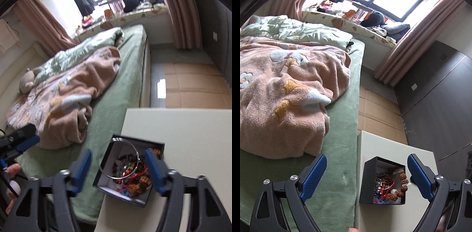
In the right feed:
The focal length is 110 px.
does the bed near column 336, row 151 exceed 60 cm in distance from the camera no
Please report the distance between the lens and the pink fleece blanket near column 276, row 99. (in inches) 6.9 in
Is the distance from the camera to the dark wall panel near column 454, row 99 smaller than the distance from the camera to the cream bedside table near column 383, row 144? no
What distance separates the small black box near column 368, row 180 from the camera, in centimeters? 22.2 cm
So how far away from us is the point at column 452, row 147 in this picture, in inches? 23.4 in
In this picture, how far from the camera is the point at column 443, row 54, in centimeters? 88.8 cm
